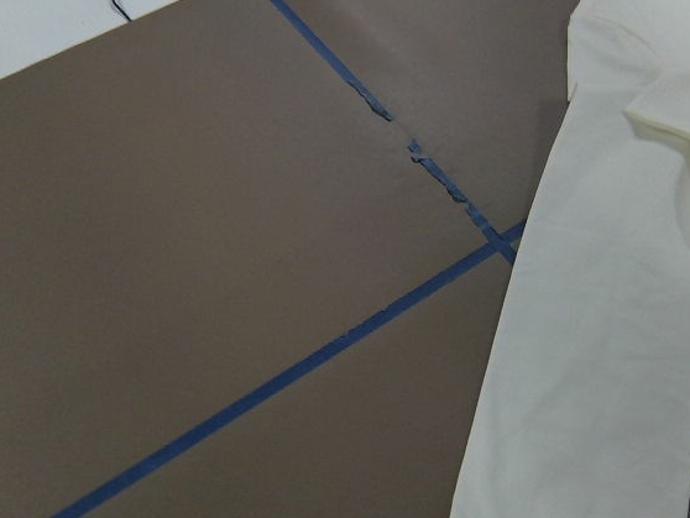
[request] Estimate depth: the spot at pixel <103, 165>. (in mm) Answer in a sentence.
[reply] Looking through the camera, the spot at pixel <103, 165> is about 483 mm away.
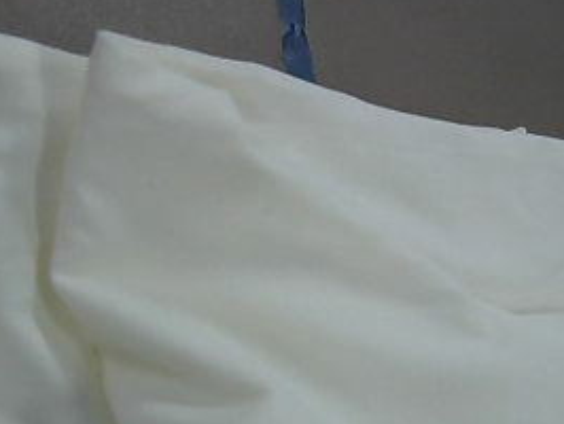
[request] Estimate depth: the spot at pixel <302, 98>. (in mm) Answer in a sentence.
[reply] Looking through the camera, the spot at pixel <302, 98> is about 268 mm away.
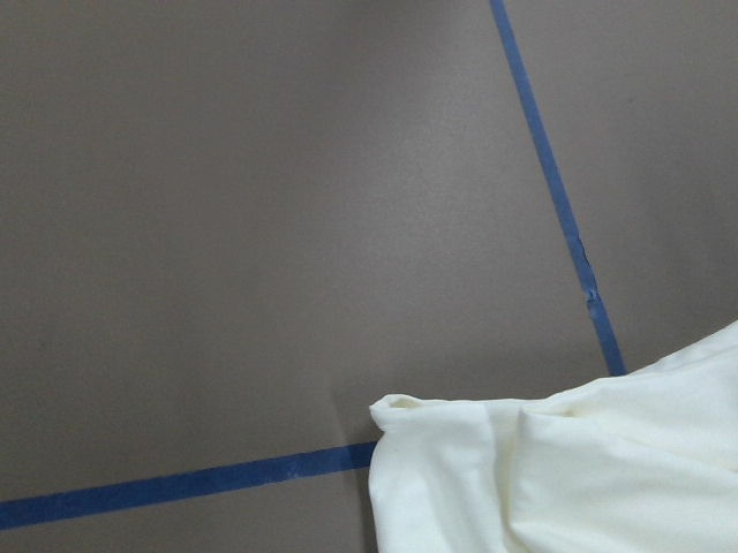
[request] Estimate depth: the spot at pixel <627, 333>. (in mm) Answer in a sentence.
[reply] Looking through the camera, the spot at pixel <627, 333> is about 281 mm away.
